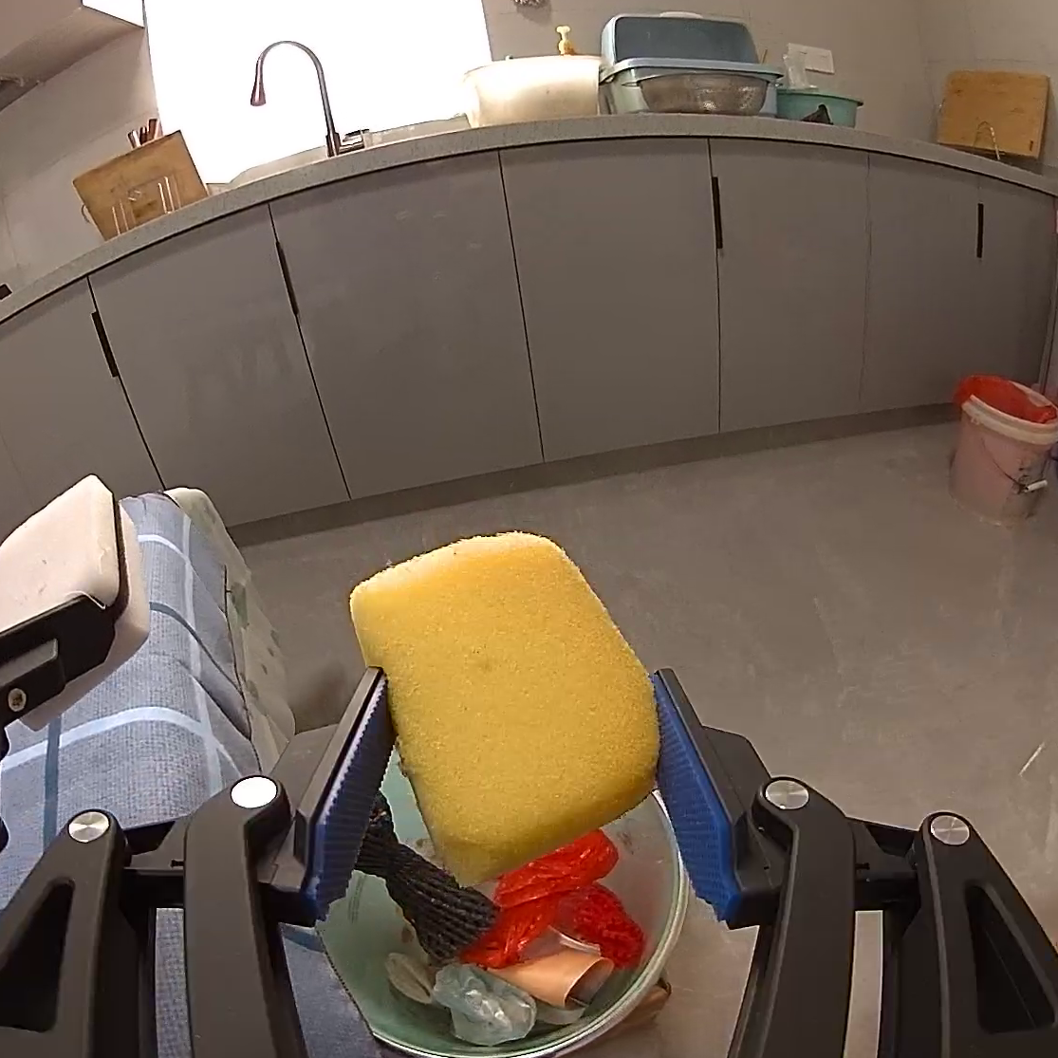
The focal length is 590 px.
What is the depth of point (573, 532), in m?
1.162
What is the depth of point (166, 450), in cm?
110.7
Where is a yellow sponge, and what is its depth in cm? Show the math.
Position in the image: (521, 699)
Endpoints: (398, 739), (630, 648)
Apparent size = √((630 - 398)² + (739 - 648)²) = 249 px
Real size ≈ 5.0 cm
Distance from the camera = focal length · real size / apparent size = 590 · 5.0 / 249 = 11.8 cm
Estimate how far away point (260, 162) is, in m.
1.234
